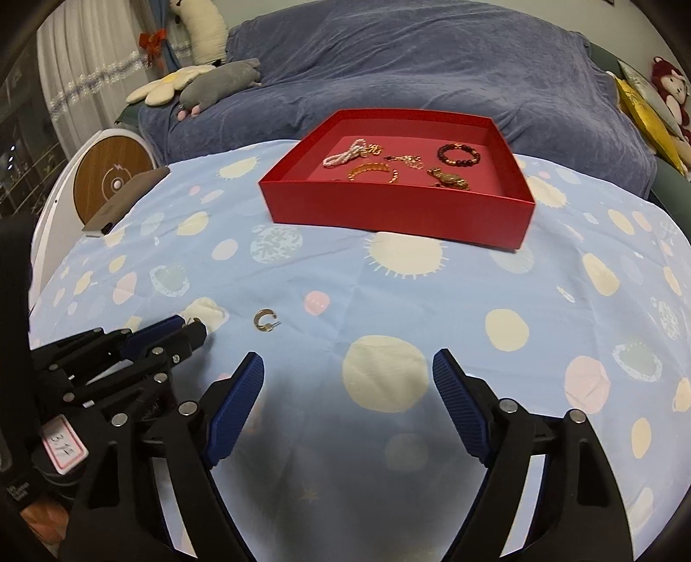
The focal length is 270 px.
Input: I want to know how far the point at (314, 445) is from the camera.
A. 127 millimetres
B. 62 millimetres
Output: A
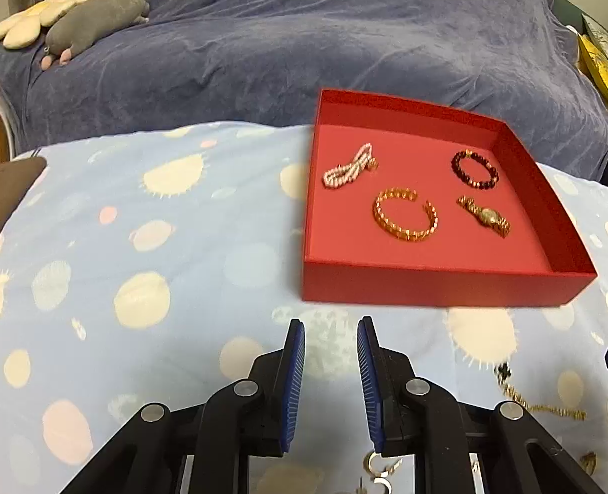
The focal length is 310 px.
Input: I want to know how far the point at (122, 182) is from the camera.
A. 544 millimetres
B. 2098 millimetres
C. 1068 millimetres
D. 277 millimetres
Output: D
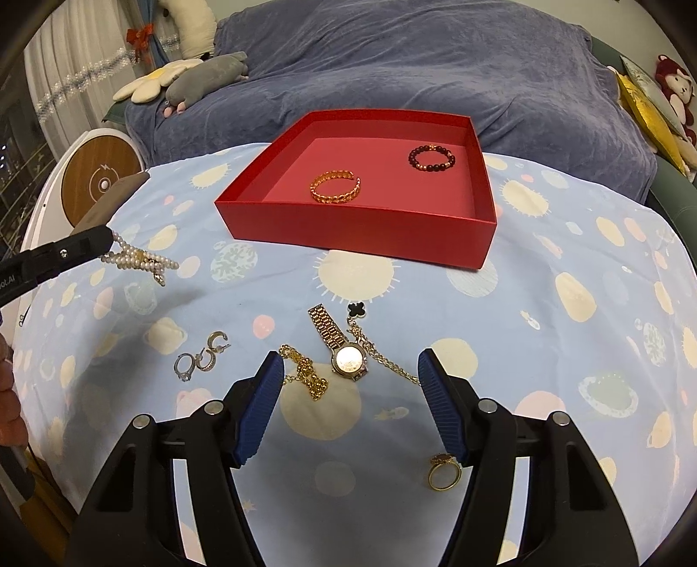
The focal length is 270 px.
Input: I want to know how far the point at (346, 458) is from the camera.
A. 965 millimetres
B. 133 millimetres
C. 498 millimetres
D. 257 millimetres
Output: B
